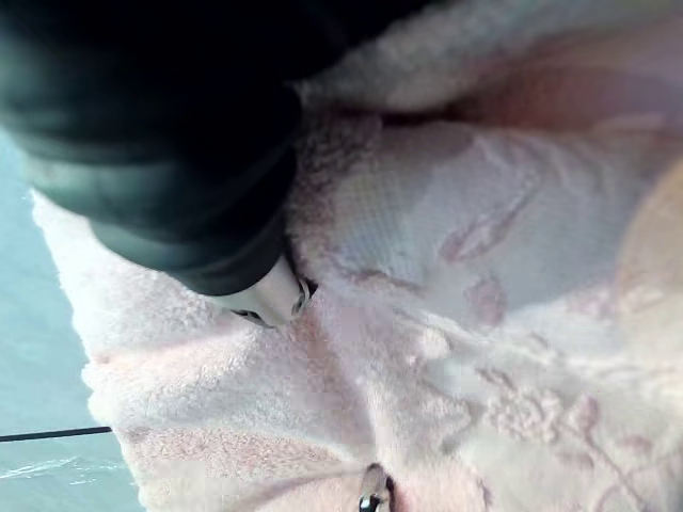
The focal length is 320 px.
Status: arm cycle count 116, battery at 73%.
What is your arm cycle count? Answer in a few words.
116 cycles.
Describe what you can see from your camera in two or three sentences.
A soft, pale pink and white textile with a raised floral pattern fills much of the view, lying on a light blue-green surface. A dark, rounded shape ending in a silver-coloured tip reaches in from the upper left. A small shiny metallic item is at the bottom edge, and a thin dark line shows at the left.
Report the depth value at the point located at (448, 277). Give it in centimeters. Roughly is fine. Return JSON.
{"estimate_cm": 11}
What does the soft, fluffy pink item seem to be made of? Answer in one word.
Fabric
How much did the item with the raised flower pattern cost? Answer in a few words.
Can't tell from the photo.
